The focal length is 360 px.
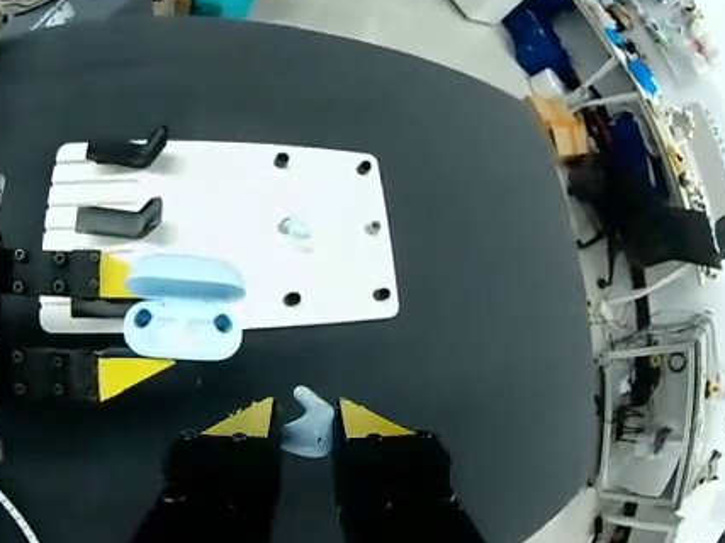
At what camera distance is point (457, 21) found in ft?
6.47

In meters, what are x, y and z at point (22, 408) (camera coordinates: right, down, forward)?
(-0.252, 0.109, 0.164)

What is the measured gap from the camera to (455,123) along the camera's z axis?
43.2 cm

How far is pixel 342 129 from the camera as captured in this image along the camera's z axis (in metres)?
0.34

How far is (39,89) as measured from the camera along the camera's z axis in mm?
205

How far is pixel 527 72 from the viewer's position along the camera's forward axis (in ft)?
7.26

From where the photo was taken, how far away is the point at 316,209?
0.994ft

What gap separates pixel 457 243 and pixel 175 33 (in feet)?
1.27

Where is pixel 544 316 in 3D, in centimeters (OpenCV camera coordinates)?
(24.5, 5.9, 43.4)

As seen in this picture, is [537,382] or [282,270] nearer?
[282,270]

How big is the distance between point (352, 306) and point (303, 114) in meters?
0.19

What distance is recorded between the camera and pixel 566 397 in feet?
1.44

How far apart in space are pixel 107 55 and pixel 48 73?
68 millimetres

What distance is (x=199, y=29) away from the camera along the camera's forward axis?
29.7 cm

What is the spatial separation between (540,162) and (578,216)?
6.069 feet

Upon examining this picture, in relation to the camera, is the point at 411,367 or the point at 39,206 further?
the point at 411,367

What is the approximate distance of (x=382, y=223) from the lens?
1.091 feet

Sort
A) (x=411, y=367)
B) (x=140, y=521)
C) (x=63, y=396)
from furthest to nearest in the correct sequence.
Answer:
(x=411, y=367)
(x=140, y=521)
(x=63, y=396)

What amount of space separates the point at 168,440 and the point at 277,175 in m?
0.23

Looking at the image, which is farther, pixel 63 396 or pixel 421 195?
pixel 421 195

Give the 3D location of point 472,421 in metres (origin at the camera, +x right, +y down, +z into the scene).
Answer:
(0.123, 0.160, 0.350)

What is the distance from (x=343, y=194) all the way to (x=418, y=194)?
0.304ft

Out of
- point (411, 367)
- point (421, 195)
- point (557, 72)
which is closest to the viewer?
point (411, 367)
